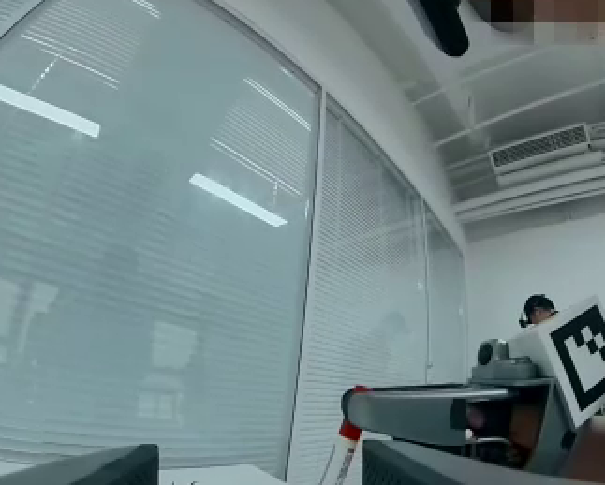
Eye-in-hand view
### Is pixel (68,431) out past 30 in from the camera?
No.

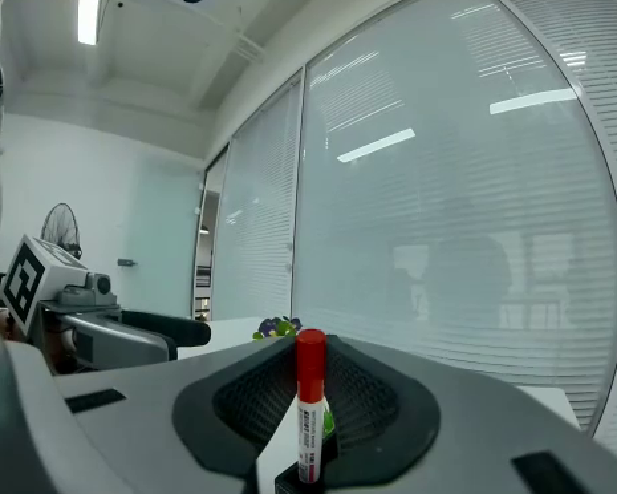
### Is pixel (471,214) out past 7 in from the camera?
Yes.

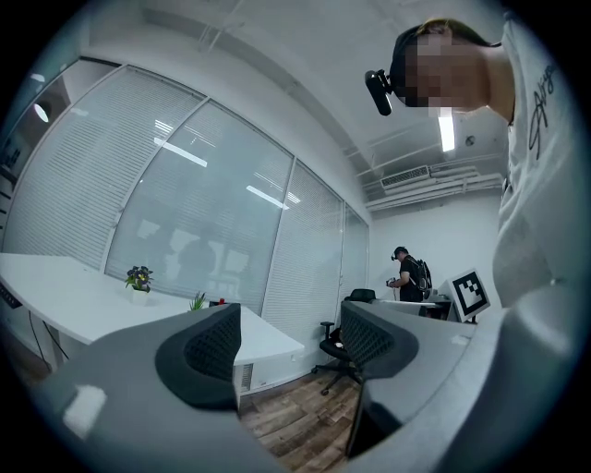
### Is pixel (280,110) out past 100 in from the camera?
No.

